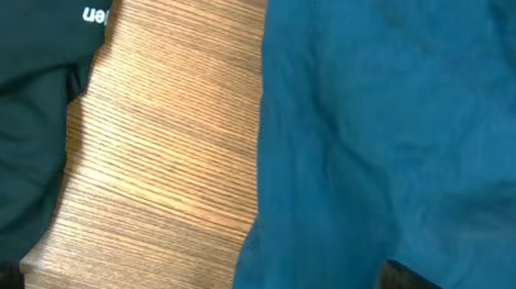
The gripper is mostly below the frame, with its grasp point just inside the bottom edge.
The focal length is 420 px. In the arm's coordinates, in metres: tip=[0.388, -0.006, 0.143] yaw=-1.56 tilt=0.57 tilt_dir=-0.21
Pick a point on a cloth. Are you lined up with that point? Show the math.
Cloth: at (427, 4)
Where the gripper would land: (164, 214)
Error right in the image ≈ 0.166 m
Error up in the image ≈ 0.136 m
Image right, in the arm's axes = (cos(yaw), sin(yaw)) = (cos(-1.56), sin(-1.56)) = (0.011, -1.000)
Image up, in the arm's axes = (-sin(yaw), cos(yaw)) = (1.000, 0.011)
Move = error right * image right + error up * image up = 0.166 * (0.011, -1.000) + 0.136 * (1.000, 0.011) = (0.138, -0.165) m
Goal = tip + move = (0.388, -0.006) + (0.138, -0.165) = (0.526, -0.171) m
Distance to move = sqrt(0.138^2 + (-0.165)^2) = 0.215 m
Lined up (within 0.02 m)? 0.215 >= 0.02, so no
